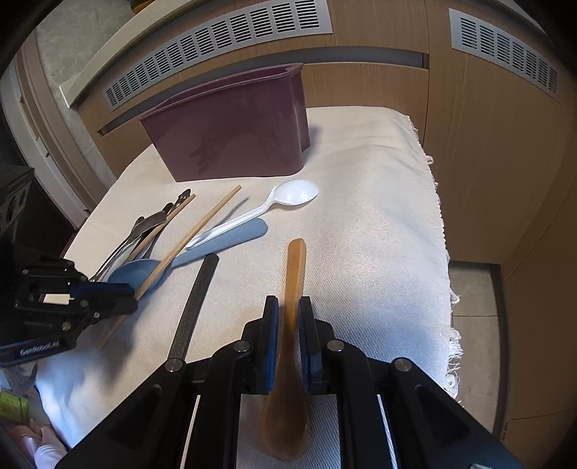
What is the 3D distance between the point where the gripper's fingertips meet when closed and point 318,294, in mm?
20

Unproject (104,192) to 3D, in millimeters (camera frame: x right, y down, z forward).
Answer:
(-656, -192, 579)

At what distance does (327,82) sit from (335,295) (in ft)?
1.109

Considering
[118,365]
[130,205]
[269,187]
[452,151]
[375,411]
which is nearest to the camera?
[375,411]

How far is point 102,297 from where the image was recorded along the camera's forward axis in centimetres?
11.1

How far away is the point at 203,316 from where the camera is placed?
0.468 feet

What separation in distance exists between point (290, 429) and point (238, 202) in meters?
0.190

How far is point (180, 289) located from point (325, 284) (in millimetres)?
112

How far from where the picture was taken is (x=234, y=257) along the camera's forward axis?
0.169m

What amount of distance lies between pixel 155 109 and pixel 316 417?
0.338m

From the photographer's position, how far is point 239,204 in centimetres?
20.7

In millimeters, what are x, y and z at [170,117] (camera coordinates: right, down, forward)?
(-122, -133, 179)

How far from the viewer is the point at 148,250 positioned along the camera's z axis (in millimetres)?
197

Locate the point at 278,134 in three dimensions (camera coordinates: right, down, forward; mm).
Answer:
(-8, -100, 183)

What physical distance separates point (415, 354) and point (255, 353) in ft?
0.288

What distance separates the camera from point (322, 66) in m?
0.268

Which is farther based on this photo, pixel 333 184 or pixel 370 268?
pixel 333 184

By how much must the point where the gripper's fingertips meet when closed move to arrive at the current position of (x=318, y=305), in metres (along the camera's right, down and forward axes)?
(0.018, 0.000, 0.000)

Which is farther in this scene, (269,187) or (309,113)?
(309,113)

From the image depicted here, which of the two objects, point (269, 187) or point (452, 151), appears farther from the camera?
point (452, 151)

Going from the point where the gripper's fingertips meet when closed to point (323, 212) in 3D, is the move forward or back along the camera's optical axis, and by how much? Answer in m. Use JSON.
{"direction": "forward", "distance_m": 0.045}

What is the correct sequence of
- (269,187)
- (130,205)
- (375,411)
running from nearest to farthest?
(375,411)
(269,187)
(130,205)

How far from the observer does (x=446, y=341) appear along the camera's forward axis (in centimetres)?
9.9

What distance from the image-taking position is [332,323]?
0.397 feet

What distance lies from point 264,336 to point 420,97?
398 mm

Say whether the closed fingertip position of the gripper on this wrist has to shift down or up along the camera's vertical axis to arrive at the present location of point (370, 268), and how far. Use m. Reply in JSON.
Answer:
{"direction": "up", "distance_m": 0.022}

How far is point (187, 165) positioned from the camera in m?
0.236
